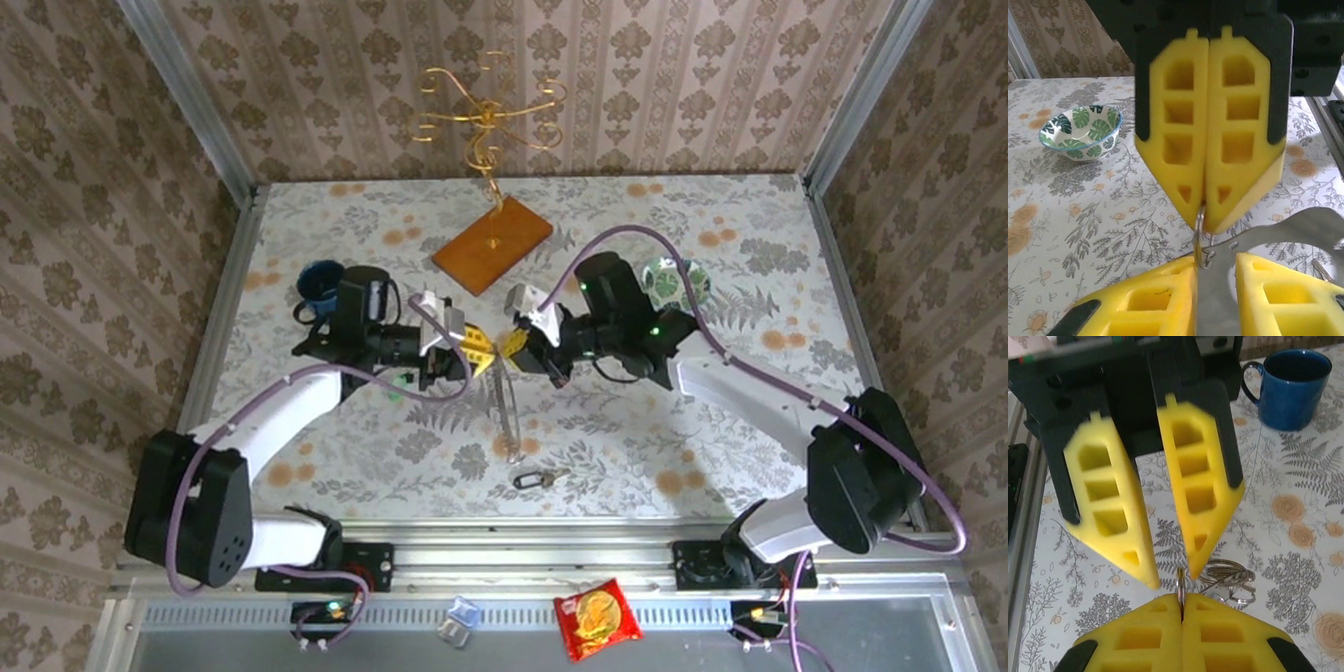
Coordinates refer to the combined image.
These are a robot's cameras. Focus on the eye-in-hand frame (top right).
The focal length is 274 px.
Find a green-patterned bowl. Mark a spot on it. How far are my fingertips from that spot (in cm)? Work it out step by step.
Where the fingertips would meet: at (1217, 268), depth ~ 9.4 cm
Green-patterned bowl: at (1081, 129), depth ~ 46.4 cm
Ahead = object depth - fingertip depth = 46.4 - 9.4 = 37.0 cm
Right of the fingertips ~ -22.4 cm
Down from the fingertips ~ -10.0 cm
Distance = sqrt(ahead**2 + right**2 + down**2) = sqrt(37.0**2 + (-22.4)**2 + (-10.0)**2) = 44.4 cm
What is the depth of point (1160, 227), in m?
0.337
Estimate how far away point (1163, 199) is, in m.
0.370
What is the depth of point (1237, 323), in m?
0.249
